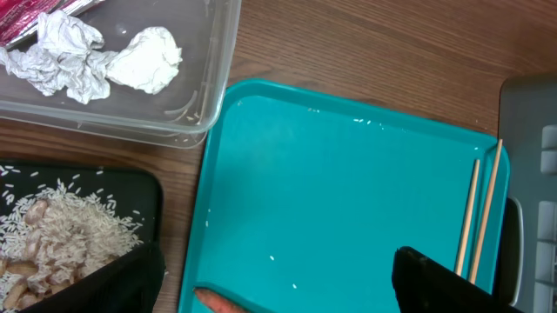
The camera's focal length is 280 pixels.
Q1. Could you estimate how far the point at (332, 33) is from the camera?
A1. About 335 millimetres.

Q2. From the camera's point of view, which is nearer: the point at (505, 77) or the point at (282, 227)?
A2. the point at (282, 227)

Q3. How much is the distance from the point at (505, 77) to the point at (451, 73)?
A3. Around 102 millimetres, point to point.

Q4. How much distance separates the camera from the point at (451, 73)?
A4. It's roughly 386 millimetres from the lens.

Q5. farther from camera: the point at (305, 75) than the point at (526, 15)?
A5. No

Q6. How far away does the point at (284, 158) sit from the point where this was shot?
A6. It's about 319 millimetres away.

